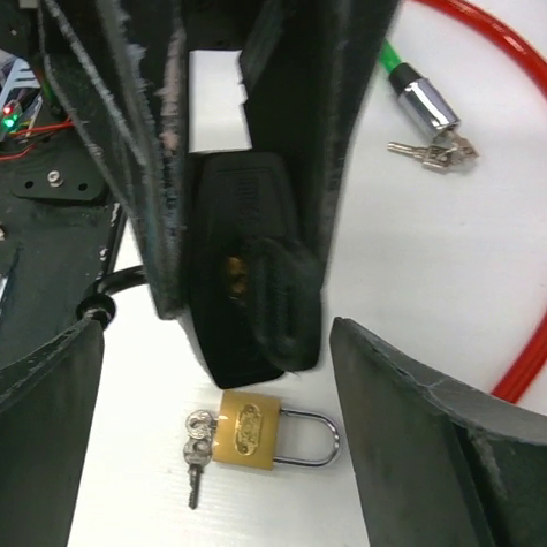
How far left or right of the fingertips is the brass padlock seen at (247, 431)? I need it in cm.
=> Right 1.4 cm
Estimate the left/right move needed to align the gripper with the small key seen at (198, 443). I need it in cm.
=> Left 1.1 cm
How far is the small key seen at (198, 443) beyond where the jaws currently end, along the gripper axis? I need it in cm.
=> 1.6 cm
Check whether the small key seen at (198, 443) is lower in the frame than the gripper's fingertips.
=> Yes
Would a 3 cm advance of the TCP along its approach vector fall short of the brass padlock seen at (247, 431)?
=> No
